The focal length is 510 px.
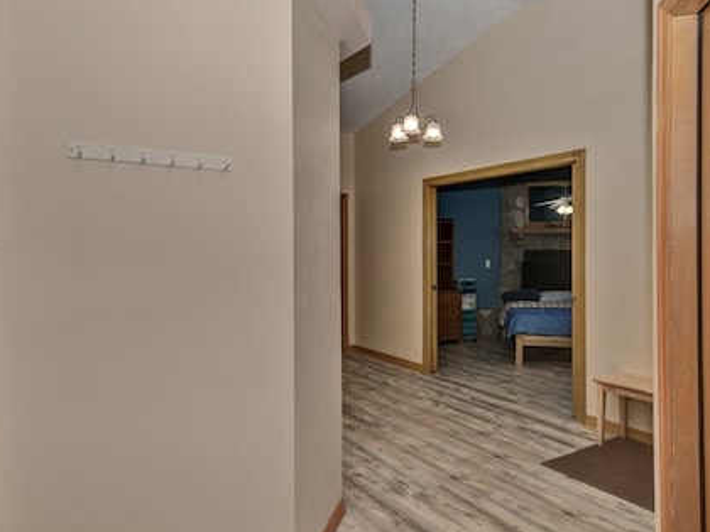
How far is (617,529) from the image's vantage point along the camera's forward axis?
2423mm

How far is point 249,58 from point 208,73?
0.17m

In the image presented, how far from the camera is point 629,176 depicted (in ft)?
11.6

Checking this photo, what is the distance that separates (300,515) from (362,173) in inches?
190

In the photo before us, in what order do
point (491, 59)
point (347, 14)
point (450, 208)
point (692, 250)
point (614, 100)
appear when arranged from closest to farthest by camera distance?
point (692, 250), point (347, 14), point (614, 100), point (491, 59), point (450, 208)

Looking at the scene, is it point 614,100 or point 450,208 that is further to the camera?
point 450,208

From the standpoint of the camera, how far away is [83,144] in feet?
5.08

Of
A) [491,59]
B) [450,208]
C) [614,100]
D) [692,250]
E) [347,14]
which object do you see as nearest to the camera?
[692,250]

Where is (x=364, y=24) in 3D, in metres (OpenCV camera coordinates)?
(0.05, -1.18, 2.48)

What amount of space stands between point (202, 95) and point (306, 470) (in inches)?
58.9

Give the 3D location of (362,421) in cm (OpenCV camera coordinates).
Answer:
(6, 121, 399)

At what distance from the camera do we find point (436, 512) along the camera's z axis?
2.60 meters

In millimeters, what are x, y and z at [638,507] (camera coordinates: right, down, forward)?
(1454, 1240, 2632)

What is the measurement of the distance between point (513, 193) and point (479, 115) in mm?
4267

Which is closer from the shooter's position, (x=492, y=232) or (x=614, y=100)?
(x=614, y=100)

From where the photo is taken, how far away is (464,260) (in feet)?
28.0

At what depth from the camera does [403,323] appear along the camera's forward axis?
18.7ft

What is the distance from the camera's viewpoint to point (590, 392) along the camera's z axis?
384cm

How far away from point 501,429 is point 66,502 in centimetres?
300

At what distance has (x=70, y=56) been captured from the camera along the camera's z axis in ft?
5.01

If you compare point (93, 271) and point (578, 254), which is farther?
point (578, 254)

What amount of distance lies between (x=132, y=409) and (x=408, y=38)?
13.0 ft

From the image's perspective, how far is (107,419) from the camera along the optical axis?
63.1 inches
